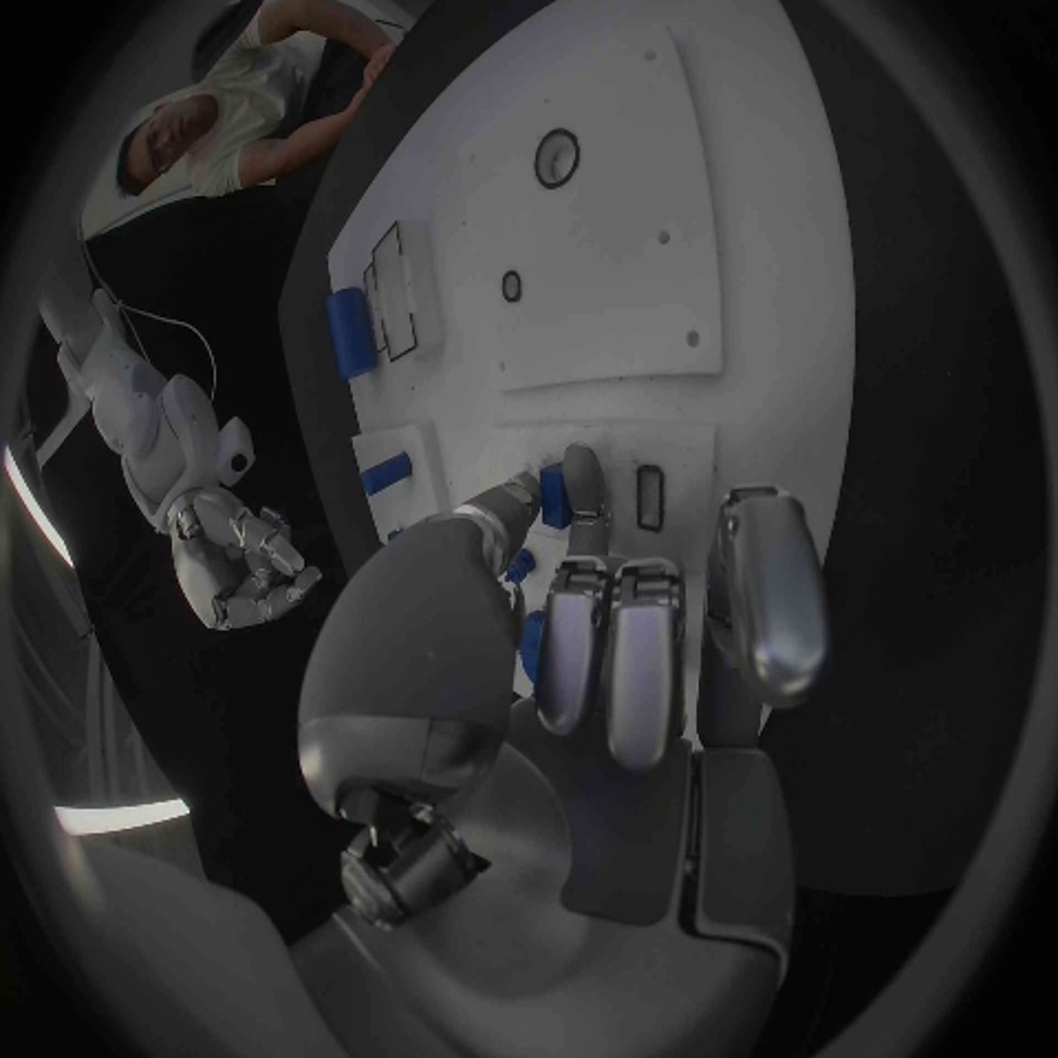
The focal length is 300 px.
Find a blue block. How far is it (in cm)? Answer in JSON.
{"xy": [347, 309], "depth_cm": 18.7}
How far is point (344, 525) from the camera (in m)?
0.482
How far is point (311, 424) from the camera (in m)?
0.436
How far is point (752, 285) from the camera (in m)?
0.074
